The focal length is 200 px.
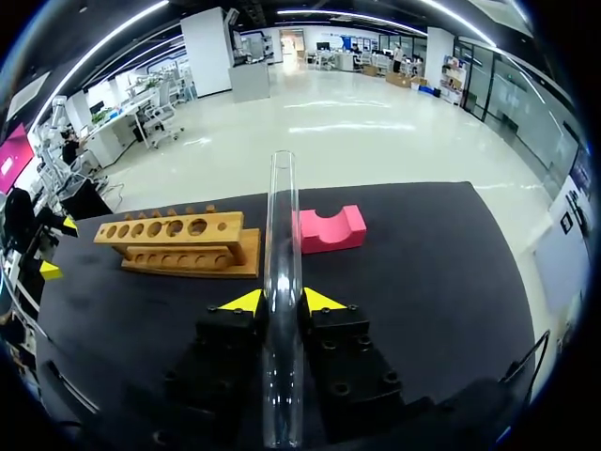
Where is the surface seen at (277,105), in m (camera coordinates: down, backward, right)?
(-1.845, -2.870, -0.174)

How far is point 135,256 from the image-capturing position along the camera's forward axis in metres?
0.246

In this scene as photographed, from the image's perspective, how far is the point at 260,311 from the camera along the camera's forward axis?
9.6 centimetres

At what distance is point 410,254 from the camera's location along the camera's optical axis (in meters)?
0.238

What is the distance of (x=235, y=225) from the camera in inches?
7.22

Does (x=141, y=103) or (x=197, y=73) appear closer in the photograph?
(x=141, y=103)

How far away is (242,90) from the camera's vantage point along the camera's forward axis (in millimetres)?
3010

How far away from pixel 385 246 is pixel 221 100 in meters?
4.449

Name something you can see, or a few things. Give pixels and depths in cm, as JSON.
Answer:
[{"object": "rack", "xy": [178, 243], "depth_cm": 17.6}]

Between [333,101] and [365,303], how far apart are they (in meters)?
3.447

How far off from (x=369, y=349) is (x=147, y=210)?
0.422m

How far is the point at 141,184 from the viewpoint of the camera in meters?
1.802

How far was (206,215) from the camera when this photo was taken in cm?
19.3

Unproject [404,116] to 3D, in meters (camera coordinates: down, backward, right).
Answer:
(-1.705, -2.560, 1.926)

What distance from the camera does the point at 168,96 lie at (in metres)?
2.178

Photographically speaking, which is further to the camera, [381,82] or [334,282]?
[381,82]

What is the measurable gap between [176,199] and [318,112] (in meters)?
2.245

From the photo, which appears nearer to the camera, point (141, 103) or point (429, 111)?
point (141, 103)
